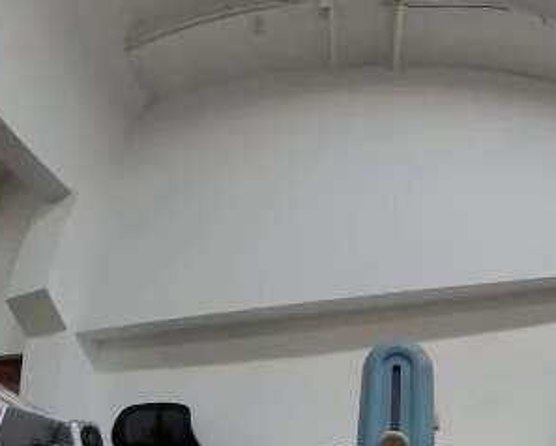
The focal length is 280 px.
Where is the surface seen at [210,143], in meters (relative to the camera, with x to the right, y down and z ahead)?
(-0.344, -0.398, 1.534)

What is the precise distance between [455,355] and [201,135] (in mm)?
1592

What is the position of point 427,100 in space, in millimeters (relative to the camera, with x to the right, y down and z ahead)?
(746, -715, 1400)

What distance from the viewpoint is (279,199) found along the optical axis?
1.19m

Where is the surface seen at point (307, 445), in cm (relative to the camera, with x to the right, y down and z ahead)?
(4.5, 72.6, 76.9)

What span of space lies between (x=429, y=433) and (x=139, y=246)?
1364mm

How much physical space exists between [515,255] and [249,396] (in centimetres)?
112.6

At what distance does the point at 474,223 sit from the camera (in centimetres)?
90.6

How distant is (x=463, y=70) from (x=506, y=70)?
1.180 ft

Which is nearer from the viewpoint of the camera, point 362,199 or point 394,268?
point 394,268

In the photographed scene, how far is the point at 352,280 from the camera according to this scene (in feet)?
2.97

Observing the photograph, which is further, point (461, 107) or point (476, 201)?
point (461, 107)

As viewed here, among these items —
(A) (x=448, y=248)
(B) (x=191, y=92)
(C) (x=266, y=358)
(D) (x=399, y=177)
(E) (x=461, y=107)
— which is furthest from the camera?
(B) (x=191, y=92)

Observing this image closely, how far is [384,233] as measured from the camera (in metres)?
0.98

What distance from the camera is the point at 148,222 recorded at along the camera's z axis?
133.7 cm

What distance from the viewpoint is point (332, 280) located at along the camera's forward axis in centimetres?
92.6

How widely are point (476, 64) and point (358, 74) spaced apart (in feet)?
2.70

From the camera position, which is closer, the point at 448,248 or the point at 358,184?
the point at 448,248

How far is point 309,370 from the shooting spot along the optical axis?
91.2 centimetres

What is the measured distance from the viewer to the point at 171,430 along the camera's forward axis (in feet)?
2.74

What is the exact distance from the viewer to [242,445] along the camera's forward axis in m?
0.83

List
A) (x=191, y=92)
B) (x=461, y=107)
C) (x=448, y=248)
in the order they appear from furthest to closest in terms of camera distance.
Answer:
(x=191, y=92)
(x=461, y=107)
(x=448, y=248)

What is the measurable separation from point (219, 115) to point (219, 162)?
15.63 inches
